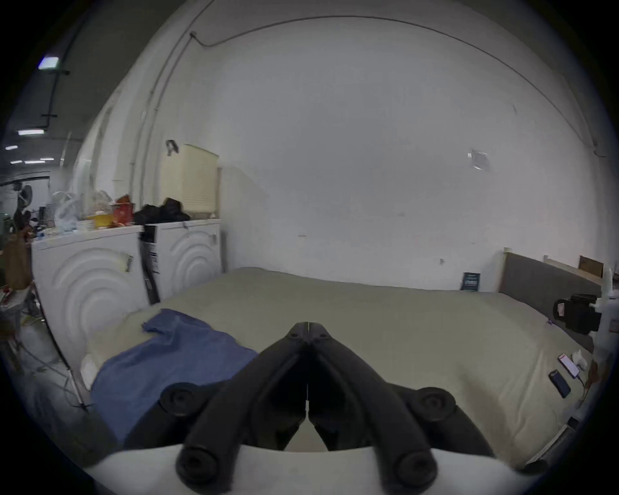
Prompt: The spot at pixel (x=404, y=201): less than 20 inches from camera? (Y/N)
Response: N

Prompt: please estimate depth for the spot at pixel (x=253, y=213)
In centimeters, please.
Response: 128.5 centimeters

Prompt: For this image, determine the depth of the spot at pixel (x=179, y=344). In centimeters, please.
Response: 40.9 centimeters

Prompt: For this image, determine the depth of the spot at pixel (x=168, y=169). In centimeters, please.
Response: 88.8 centimeters

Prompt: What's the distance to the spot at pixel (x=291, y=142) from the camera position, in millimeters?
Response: 1145 millimeters

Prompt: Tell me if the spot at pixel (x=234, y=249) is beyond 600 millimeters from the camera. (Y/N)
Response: Y

